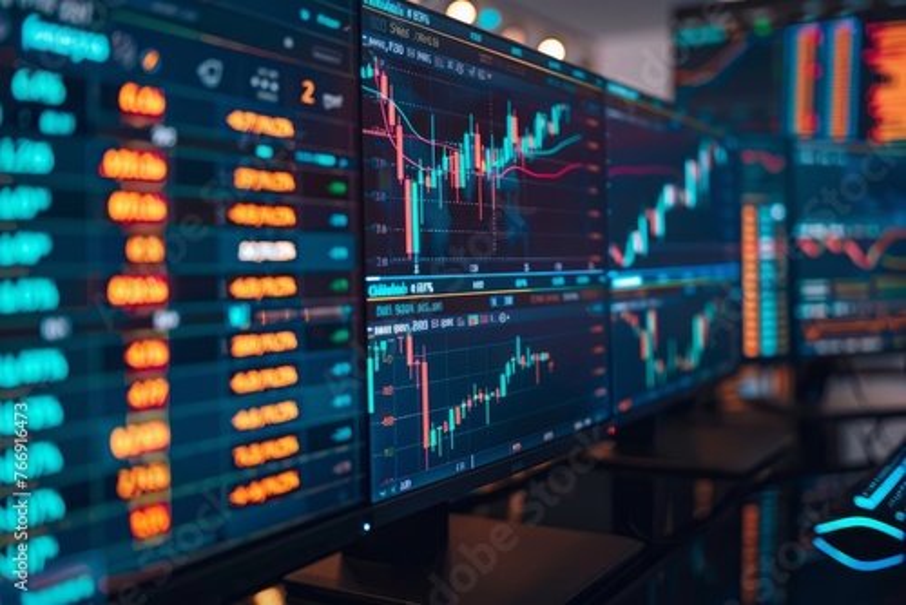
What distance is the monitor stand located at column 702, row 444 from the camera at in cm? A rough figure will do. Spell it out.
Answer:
one hundred seventy-four centimetres
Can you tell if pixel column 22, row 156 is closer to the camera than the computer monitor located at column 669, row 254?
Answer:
yes
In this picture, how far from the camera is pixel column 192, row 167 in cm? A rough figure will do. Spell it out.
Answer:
one hundred seven centimetres
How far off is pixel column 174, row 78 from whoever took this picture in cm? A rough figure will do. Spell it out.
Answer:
one hundred six centimetres
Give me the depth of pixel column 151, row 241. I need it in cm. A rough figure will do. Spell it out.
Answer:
one hundred five centimetres
